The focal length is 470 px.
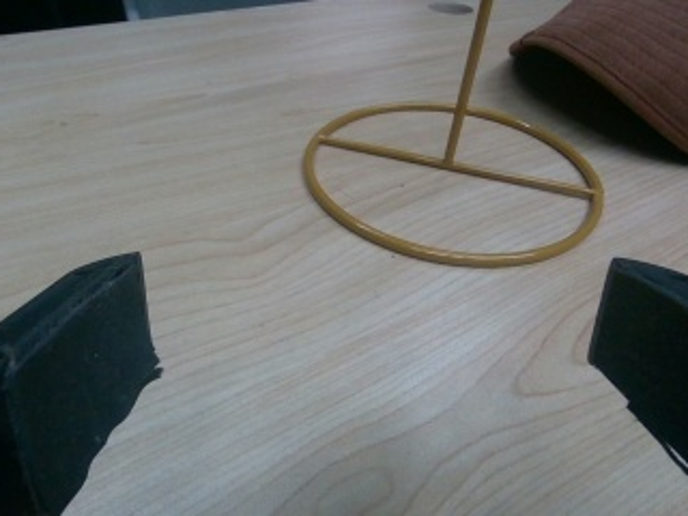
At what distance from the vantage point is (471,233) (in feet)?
0.73

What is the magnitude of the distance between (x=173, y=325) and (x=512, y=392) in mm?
122

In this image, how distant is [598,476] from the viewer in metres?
0.14

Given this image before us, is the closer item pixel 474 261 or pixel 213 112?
pixel 474 261

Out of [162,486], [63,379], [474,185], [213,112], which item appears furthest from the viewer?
[213,112]

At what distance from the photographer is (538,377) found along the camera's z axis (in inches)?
6.44

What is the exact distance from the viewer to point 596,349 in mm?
94

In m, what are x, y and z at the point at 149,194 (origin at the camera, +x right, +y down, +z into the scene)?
(-0.099, -0.032, 0.232)

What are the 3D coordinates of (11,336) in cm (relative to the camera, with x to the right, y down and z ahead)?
(-4.4, 1.0, 5.9)

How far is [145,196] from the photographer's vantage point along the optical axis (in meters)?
0.23

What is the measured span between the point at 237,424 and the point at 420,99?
0.27m

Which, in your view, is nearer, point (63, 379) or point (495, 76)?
point (63, 379)

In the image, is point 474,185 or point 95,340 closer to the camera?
point 95,340

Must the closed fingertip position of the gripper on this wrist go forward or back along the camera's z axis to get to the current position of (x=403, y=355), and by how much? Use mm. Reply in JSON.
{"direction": "forward", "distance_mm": 54}

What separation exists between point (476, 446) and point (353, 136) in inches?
7.76

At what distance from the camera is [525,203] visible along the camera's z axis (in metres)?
0.24

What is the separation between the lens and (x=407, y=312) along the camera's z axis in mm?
183

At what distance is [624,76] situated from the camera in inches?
10.90

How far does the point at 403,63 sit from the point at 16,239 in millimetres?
308

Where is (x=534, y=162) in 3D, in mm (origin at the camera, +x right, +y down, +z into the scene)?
(110, -56, 274)

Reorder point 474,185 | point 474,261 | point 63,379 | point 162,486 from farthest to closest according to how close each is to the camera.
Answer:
point 474,185
point 474,261
point 162,486
point 63,379

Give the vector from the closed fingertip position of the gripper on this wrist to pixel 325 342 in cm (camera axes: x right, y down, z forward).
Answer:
(-1.3, 2.4, 5.7)

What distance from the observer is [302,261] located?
0.660 ft

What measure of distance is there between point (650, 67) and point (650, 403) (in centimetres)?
27.0

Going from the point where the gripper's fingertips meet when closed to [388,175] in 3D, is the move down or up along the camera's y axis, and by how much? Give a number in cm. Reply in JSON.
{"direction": "up", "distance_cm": 5.2}

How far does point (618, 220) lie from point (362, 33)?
0.990 feet

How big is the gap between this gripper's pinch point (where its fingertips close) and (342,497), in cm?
6.3
